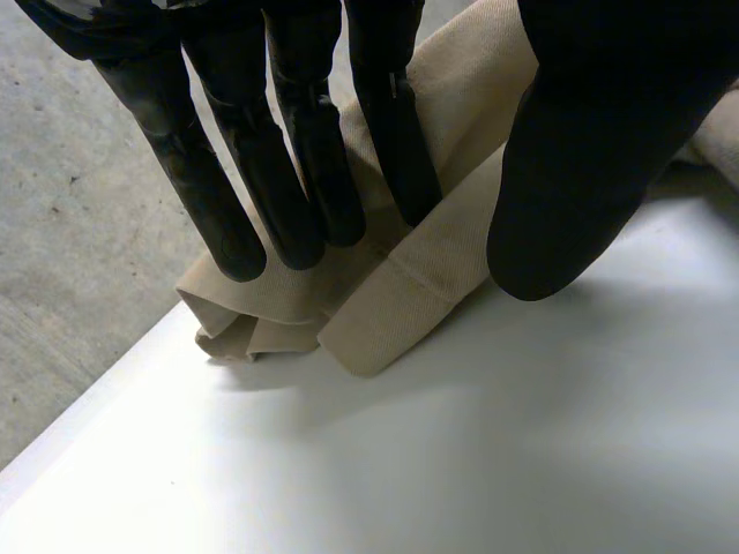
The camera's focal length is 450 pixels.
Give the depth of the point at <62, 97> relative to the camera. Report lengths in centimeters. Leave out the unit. 48.3
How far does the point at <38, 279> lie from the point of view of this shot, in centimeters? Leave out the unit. 43.7
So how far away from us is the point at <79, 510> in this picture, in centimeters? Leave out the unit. 19.1
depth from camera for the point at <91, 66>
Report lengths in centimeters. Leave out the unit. 50.8
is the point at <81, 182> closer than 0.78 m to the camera yes
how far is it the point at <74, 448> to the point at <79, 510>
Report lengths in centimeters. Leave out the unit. 11.2
